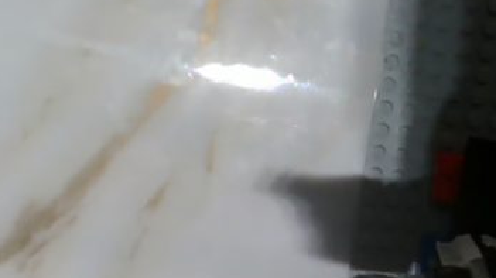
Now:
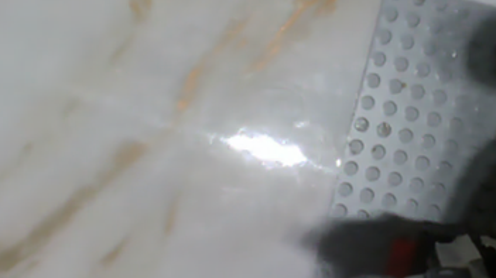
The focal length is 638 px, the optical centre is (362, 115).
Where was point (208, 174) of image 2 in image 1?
[242, 107]
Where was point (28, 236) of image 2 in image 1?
[64, 191]
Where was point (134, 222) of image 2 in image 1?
[173, 164]
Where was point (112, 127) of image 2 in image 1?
[134, 70]
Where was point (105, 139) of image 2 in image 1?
[128, 83]
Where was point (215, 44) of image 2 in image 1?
out of view
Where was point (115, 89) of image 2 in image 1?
[131, 30]
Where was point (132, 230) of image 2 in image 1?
[171, 173]
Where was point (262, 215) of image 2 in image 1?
[302, 142]
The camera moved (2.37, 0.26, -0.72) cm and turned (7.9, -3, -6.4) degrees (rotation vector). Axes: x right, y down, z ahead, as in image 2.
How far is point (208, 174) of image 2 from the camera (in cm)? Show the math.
Match in image 1: (242, 107)
Lens distortion: small
Without the rotation = (242, 107) rotated by (-7.9, 3, 6.4) degrees = (272, 183)
Parallax in x = 272 - 208 = 64 px
Pixels from centre = 272 - 362 = -90 px
Depth = (focal length · move right - pixels from centre · move ahead) / parallax = (638 · 2.37 - (-90) · (-0.72)) / 64 = (1512.06 - 64.8) / 64 = 1447.26 / 64 = 22.6 cm
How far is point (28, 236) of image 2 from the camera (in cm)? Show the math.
Match in image 1: (64, 191)
Lens distortion: small
Without the rotation = (64, 191) rotated by (-7.9, 3, 6.4) degrees = (86, 247)
Parallax in x = 86 - 28 = 58 px
Pixels from centre = 86 - 362 = -276 px
Depth = (focal length · move right - pixels from centre · move ahead) / parallax = (638 · 2.37 - (-276) · (-0.72)) / 58 = (1512.06 - 198.72) / 58 = 1313.34 / 58 = 22.6 cm
